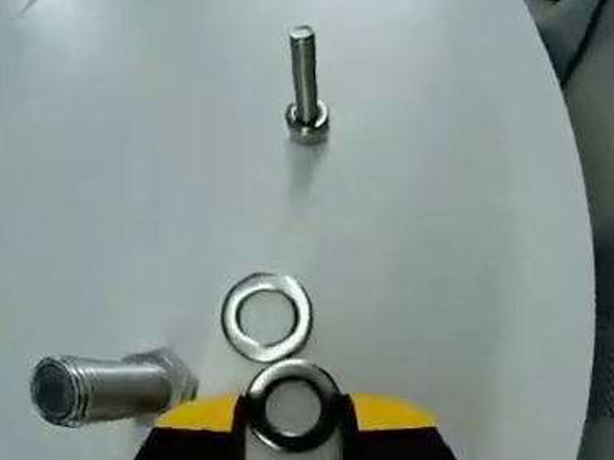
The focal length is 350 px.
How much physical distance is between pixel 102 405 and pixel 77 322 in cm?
8.6

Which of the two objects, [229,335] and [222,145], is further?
[222,145]

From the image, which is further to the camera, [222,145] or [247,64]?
[247,64]

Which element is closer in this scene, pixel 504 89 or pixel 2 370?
pixel 2 370

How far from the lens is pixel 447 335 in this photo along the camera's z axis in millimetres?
133

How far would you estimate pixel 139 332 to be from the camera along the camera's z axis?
5.38 inches

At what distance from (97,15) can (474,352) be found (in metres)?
0.374

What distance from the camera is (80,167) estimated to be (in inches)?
6.70

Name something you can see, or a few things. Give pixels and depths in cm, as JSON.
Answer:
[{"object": "white worktop", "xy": [67, 169], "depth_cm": 17.1}, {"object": "spare washer", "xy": [266, 314], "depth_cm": 13.9}]

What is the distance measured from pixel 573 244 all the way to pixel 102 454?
0.818 feet

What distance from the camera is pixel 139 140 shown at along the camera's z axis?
0.174 meters

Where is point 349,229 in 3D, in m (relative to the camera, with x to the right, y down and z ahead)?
(0.018, 0.000, 0.151)

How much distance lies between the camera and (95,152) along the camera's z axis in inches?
6.83

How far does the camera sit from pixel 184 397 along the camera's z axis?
0.119 m

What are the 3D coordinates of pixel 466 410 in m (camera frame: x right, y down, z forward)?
(0.067, 0.074, 0.121)

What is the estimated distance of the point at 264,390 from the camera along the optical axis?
123 mm

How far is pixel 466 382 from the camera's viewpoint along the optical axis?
126 millimetres

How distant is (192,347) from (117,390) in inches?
2.14
